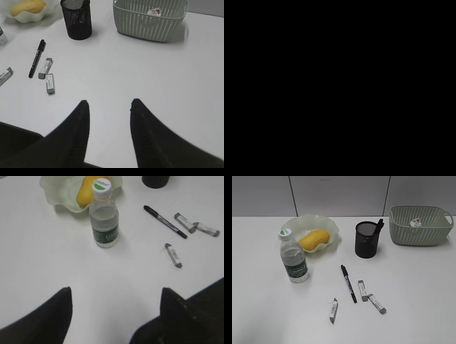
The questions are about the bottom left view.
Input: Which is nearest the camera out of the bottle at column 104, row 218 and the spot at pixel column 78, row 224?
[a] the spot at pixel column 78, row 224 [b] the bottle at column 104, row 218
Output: [b] the bottle at column 104, row 218
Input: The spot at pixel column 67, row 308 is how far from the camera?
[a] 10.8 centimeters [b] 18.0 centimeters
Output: [a] 10.8 centimeters
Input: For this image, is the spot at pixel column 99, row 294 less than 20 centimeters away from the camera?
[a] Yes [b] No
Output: [b] No
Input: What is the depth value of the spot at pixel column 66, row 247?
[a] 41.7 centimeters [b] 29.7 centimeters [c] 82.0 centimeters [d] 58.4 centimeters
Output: [a] 41.7 centimeters
